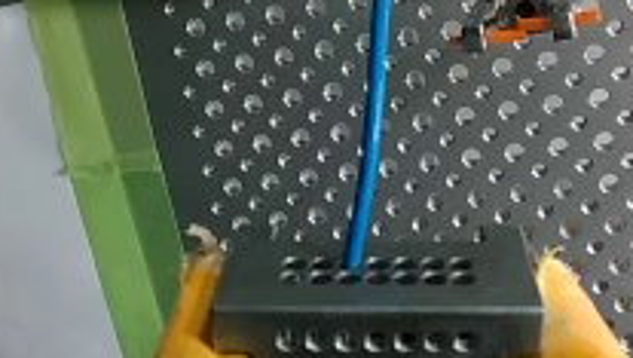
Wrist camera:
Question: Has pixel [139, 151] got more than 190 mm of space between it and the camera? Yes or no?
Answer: Yes.

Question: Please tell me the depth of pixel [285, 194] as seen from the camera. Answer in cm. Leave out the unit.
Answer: 45.3

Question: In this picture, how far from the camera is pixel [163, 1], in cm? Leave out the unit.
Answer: 43.8

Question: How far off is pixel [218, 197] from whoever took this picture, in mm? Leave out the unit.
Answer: 463

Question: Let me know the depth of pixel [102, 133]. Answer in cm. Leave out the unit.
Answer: 46.8

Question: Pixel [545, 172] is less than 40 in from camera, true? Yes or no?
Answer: Yes.

